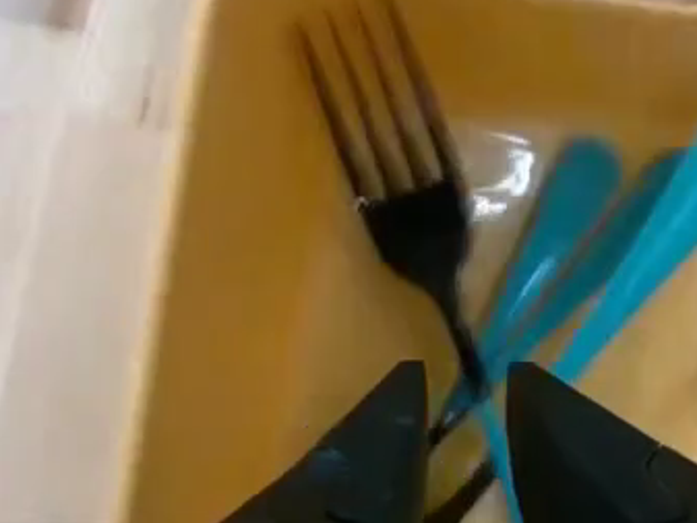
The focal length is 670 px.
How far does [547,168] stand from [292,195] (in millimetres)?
68

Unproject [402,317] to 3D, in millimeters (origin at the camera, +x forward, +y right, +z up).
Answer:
(179, 15, -15)

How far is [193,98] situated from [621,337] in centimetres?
12.6

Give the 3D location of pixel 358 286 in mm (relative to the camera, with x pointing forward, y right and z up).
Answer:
(181, 3, -7)

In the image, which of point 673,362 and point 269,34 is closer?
point 269,34

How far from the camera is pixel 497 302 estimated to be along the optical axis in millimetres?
170

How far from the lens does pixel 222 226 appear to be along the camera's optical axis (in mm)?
126

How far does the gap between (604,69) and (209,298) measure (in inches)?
4.13

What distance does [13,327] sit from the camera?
7.55 inches

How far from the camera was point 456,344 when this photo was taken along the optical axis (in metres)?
0.169

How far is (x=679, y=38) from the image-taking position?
0.455 ft

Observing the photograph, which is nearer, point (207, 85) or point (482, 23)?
point (207, 85)

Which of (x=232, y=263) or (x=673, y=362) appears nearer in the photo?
(x=232, y=263)

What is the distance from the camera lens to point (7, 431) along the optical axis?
190 millimetres

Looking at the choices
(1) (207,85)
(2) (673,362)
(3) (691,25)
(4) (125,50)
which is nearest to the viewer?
(1) (207,85)

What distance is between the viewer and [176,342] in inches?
4.50

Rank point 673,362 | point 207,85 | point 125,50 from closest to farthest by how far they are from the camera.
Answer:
point 207,85
point 673,362
point 125,50

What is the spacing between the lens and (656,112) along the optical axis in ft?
0.533

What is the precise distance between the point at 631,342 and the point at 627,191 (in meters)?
0.040

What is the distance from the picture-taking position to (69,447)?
0.616 feet

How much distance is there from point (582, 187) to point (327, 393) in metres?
0.086

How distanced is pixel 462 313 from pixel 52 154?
122mm

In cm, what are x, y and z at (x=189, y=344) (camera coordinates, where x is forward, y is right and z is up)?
(11.9, -2.7, -1.4)
